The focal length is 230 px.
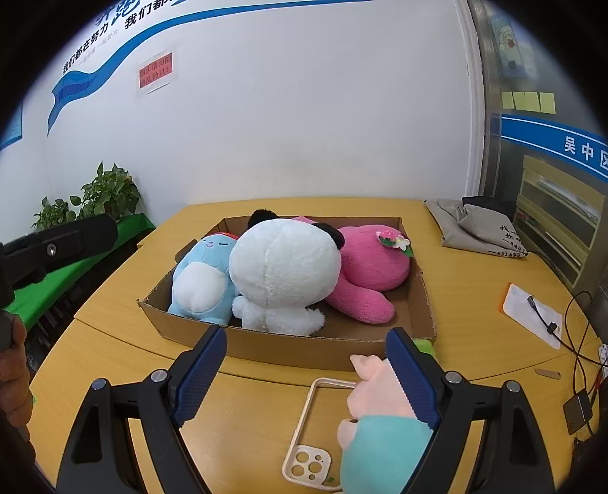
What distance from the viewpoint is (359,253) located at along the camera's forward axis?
1.255 ft

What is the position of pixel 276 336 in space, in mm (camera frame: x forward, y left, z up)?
(271, 35, -89)

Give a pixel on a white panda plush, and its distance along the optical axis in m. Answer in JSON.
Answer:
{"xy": [281, 274], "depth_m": 0.285}

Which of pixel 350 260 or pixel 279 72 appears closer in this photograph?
pixel 350 260

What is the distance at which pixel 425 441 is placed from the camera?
0.128 m

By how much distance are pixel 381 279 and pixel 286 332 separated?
7.11 inches

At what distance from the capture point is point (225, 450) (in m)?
0.209

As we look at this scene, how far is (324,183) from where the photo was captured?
0.919 m

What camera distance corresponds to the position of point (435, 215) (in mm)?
673

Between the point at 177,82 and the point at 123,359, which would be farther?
the point at 177,82

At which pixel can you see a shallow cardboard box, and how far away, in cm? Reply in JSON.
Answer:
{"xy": [274, 348], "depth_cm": 29.1}

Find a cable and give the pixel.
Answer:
(552, 328)

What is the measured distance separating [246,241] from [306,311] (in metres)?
0.128

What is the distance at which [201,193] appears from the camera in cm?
101.1

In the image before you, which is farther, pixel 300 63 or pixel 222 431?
pixel 300 63

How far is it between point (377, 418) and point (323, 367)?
0.143m

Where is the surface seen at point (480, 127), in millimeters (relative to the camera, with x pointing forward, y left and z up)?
(642, -729, 563)

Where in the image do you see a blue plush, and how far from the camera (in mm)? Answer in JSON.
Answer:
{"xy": [200, 279], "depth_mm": 344}

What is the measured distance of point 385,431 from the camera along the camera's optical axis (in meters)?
0.149

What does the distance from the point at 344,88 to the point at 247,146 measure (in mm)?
460

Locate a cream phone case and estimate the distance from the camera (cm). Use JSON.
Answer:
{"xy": [315, 429], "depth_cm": 23.5}

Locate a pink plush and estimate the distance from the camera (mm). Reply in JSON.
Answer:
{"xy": [371, 266], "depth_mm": 375}

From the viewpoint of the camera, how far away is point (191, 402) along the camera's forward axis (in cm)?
6.8
